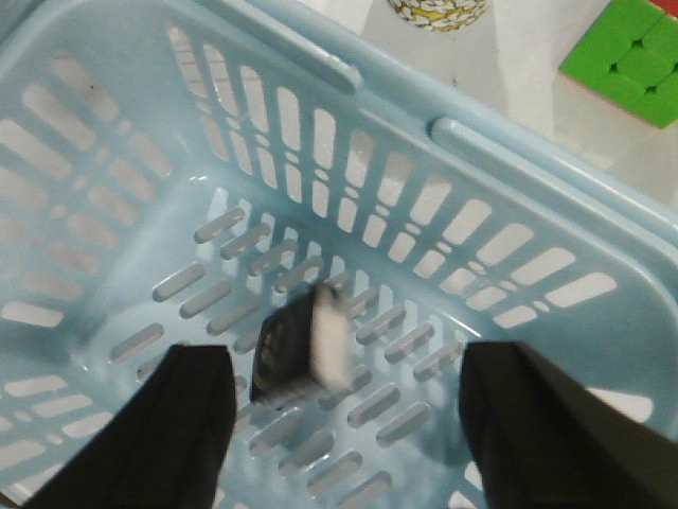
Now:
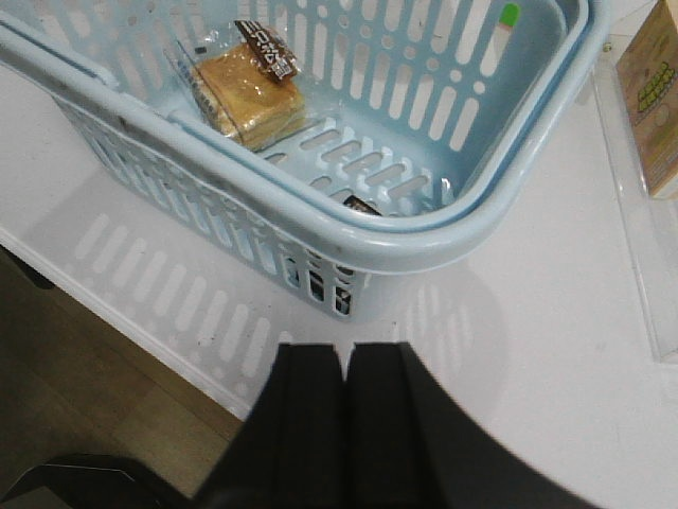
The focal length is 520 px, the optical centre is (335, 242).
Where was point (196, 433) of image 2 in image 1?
hidden
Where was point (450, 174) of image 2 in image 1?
hidden
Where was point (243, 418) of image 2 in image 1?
out of view
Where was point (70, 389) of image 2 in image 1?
hidden
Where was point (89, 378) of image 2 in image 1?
hidden
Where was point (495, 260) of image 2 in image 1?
hidden
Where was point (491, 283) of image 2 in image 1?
hidden
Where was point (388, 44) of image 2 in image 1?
[413, 228]
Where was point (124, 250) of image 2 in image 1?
hidden
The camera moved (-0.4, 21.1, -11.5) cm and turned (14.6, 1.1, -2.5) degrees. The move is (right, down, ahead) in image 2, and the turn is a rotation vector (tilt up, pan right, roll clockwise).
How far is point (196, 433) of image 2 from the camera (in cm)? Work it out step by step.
Same point in image 1: hidden, so can't triangulate
Depth ≈ 108.9 cm
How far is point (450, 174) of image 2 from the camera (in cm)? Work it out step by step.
Same point in image 1: hidden, so can't triangulate
Depth ≈ 43.3 cm
